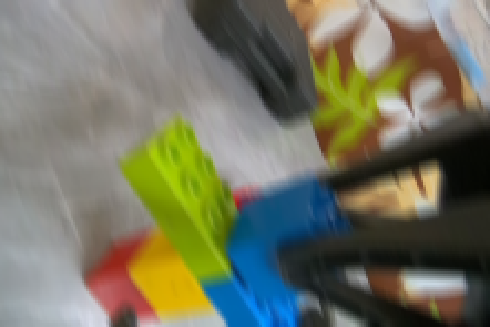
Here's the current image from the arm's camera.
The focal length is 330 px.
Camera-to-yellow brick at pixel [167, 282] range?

158 millimetres

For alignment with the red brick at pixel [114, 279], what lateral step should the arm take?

55 millimetres left

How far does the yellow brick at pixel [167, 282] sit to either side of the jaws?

24 millimetres left

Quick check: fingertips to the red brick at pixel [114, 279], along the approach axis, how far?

61 millimetres

